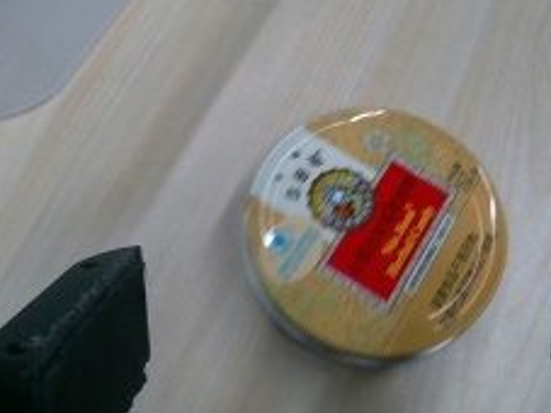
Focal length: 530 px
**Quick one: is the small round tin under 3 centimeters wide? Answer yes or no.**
No.

